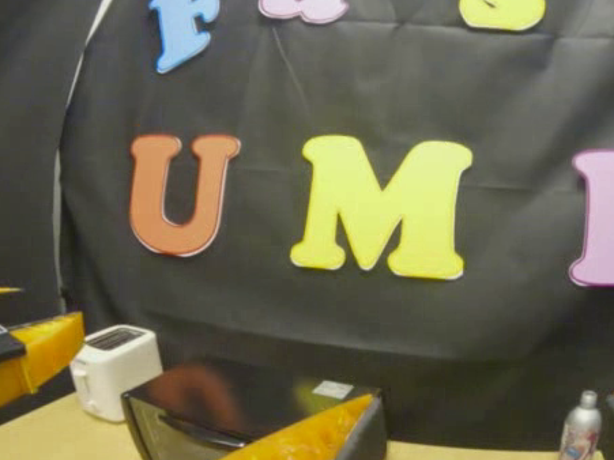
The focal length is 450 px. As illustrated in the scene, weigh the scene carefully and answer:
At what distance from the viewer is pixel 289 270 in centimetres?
90.3

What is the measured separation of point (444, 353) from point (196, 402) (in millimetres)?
478

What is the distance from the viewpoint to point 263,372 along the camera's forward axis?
71.2 cm

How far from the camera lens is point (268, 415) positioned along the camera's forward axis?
1.814 feet

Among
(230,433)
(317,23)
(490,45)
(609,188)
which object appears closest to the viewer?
(230,433)

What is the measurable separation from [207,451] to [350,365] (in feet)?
1.36

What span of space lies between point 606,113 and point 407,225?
470mm

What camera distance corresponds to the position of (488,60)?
2.483 ft

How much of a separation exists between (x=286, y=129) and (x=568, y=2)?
69.0 cm

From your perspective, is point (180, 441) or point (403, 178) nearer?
point (180, 441)

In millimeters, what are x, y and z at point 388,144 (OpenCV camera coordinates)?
(156, -191, 835)

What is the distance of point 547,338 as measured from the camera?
2.273ft

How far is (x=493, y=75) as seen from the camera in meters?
0.75

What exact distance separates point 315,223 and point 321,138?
0.20m

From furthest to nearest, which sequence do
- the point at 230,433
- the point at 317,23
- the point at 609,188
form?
the point at 317,23, the point at 609,188, the point at 230,433

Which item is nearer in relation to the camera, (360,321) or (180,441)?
(180,441)

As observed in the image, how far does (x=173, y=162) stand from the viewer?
3.134 ft

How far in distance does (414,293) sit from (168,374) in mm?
496

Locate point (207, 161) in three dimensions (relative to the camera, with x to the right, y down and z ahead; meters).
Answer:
(-0.228, -0.163, 0.926)

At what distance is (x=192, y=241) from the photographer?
0.93 meters

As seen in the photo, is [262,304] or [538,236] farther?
[262,304]

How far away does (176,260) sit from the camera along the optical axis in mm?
960

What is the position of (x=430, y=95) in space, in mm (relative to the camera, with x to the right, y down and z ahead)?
(230, -306, 803)
